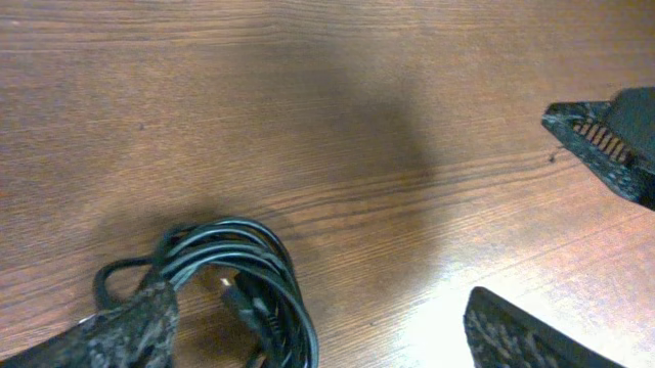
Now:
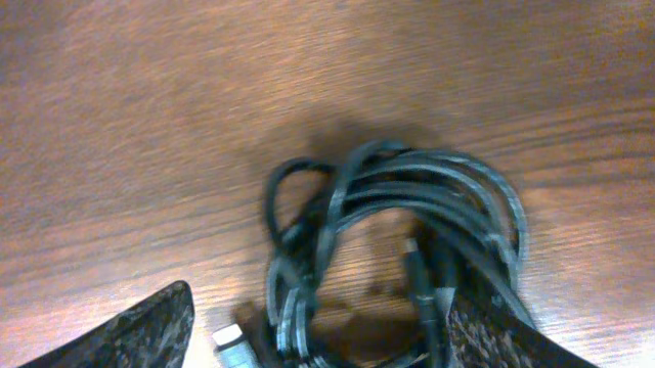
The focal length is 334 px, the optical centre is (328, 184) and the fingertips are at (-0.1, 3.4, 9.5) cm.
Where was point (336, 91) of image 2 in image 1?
[138, 184]
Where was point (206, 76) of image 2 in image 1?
[25, 175]
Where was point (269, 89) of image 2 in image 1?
[83, 184]
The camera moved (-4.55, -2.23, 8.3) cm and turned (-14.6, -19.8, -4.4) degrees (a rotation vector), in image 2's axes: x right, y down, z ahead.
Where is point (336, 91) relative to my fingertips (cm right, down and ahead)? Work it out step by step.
Match in image 1: (138, 184)
Lens distortion: small
Corrected for the turn = (138, 184) rotated by (14.6, 19.8, 4.4) degrees = (270, 92)
Parallax in x = 270 − 336 = -66 px
Pixels from centre = 270 − 328 = -58 px
Depth = (focal length × move right − pixels from centre × move ahead) / parallax = (334 × (-4.55) − (-58) × 8.3) / (-66) = (-1519.7 − (-481.4)) / (-66) = -1038.3 / (-66) = 15.7 cm
Right of the camera = (x − centre x) × depth / focal length = (336 − 328) × 15.7 / 334 = 0.4 cm
Down from the camera = (y − centre y) × depth / focal length = (91 − 184) × 15.7 / 334 = -4.4 cm
From the fingertips = (right, down, depth) − fingertips = (0.4, -4.4, 15.7) − (-0.1, 3.4, 9.5) = (0.5, -7.8, 6.2) cm
Between the fingers? no
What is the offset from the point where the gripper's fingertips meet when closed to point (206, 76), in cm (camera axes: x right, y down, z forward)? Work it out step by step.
Match in image 1: (25, 175)
Lens distortion: small, but the parallax is too slight for a reliable depth
Estimated depth ≈ 15.1 cm
Right of the camera = (x − centre x) × depth / focal length = (206 − 328) × 15.1 / 334 = -5.5 cm
Down from the camera = (y − centre y) × depth / focal length = (76 − 184) × 15.1 / 334 = -4.9 cm
From the fingertips = (right, down, depth) − fingertips = (-5.5, -4.9, 15.1) − (-0.1, 3.4, 9.5) = (-5.4, -8.3, 5.6) cm
Between the fingers? no
